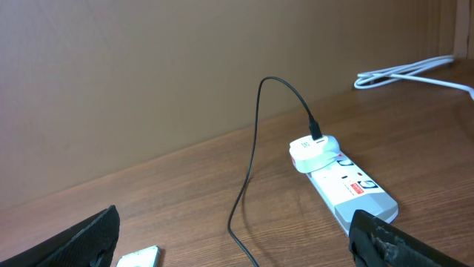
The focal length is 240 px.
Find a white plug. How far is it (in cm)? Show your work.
Pixel: (313, 153)
Edge pixels: (292, 159), (337, 144)
Size in the image = sqrt((337 - 292)^2 + (159 - 144)^2) = 47 px
Real size ≈ 6.8 cm
Distance = focal length * real size / size in the image = 240 * 6.8 / 47 = 34.7 cm
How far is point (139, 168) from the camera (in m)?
0.637
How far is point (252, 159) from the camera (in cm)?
48.2
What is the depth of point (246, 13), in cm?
52.8
